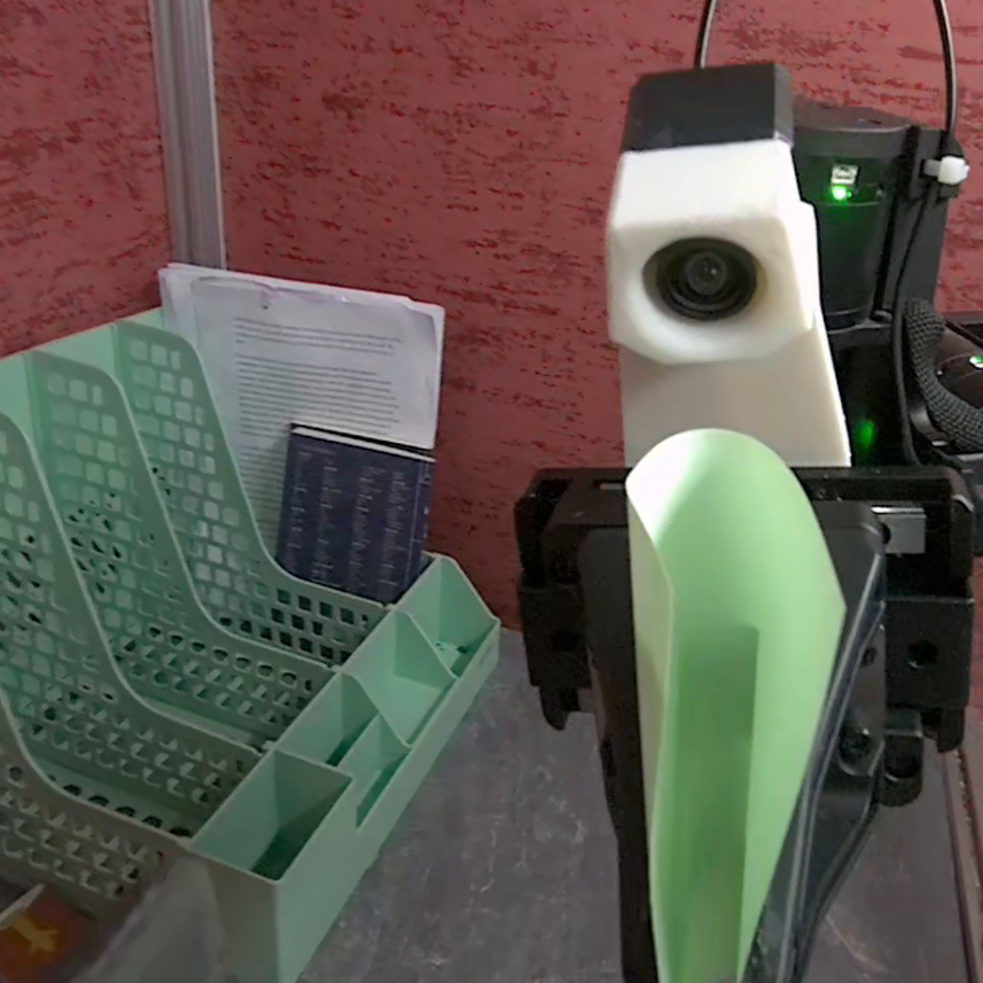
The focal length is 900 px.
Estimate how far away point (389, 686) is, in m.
0.74
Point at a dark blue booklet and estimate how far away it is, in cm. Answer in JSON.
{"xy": [352, 516], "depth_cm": 78.0}
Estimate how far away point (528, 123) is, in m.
0.74
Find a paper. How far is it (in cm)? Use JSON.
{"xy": [308, 354], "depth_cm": 78.1}
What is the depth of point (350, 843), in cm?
59.6
